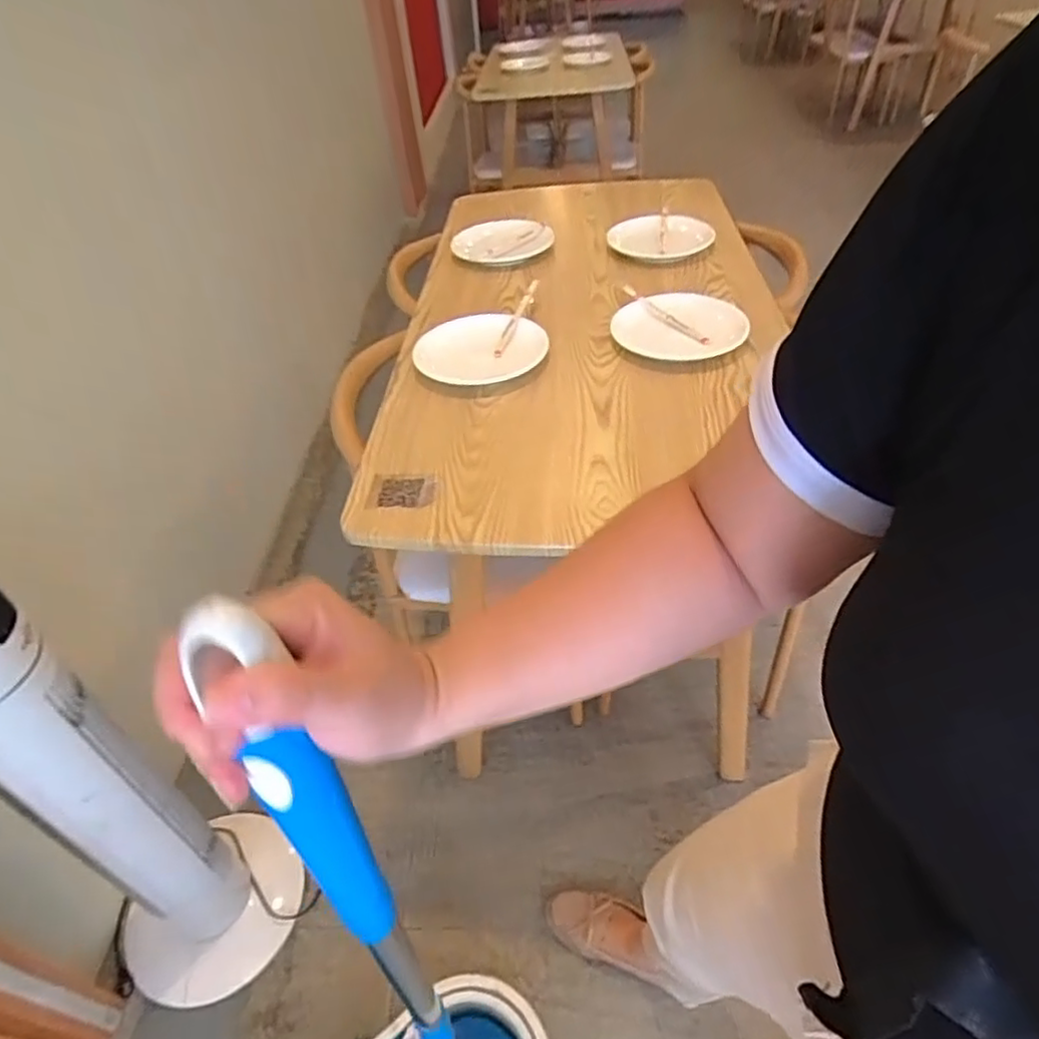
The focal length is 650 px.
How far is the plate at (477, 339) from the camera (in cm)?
94.9
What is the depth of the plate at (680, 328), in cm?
95.8
